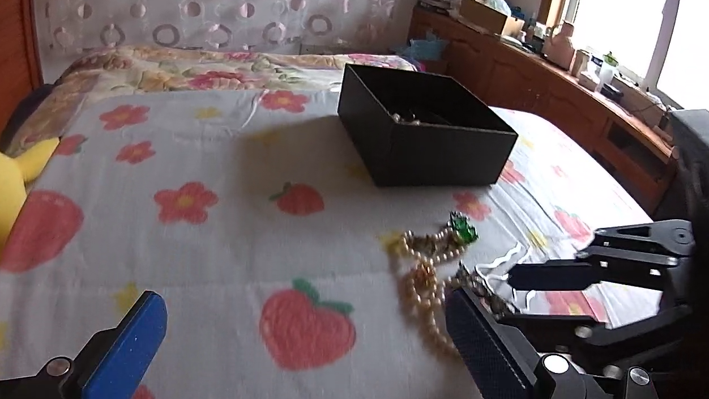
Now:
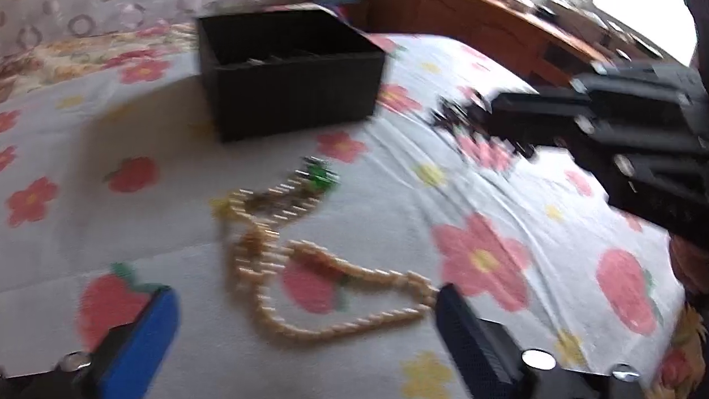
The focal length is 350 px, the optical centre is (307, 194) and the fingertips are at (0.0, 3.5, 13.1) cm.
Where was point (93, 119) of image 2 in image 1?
[241, 136]
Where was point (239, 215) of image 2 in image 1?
[410, 253]
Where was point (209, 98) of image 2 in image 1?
[362, 143]
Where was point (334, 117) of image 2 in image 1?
[468, 180]
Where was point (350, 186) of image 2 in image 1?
[483, 240]
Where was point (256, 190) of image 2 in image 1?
[416, 233]
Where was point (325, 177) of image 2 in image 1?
[470, 231]
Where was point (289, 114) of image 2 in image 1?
[436, 172]
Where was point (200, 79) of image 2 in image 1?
[340, 120]
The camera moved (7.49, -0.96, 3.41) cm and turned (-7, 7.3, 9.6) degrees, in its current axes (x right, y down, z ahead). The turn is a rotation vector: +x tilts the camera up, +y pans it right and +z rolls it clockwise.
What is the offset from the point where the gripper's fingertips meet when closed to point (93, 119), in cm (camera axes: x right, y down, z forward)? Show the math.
Same point in image 1: (241, 136)
Lens distortion: too large to triangulate
Depth by eye ~ 25.0 cm
Right of the camera ~ -18.0 cm
Down from the camera ~ -6.3 cm
Offset = (right, down, depth) - fingertips = (-18.0, -6.3, 25.0) - (0.0, 3.5, 13.1) = (-18.0, -9.8, 11.9) cm
Between the fingers? no
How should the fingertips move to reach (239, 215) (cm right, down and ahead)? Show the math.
Same point in image 1: (410, 253)
Lens distortion: small
Corrected for the turn = (410, 253) rotated by (7, -7.3, -9.6) degrees = (367, 195)
Shift in x = 367 - 239 = 128 px
Pixels from centre = 367 - 307 = 60 px
Depth = (focal length * move right - pixels from centre * move ahead) / shift = (350 * 7.49 - 60 * 3.41) / 128 = (2621.5 - 204.6) / 128 = 2416.9 / 128 = 18.9 cm
Right of the camera = (x - centre x) * depth / focal length = (239 - 307) * 18.9 / 350 = -3.7 cm
Down from the camera = (y - centre y) * depth / focal length = (215 - 194) * 18.9 / 350 = 1.1 cm
Offset = (right, down, depth) - fingertips = (-3.7, 1.1, 18.9) - (0.0, 3.5, 13.1) = (-3.7, -2.4, 5.8) cm
Between the fingers? no
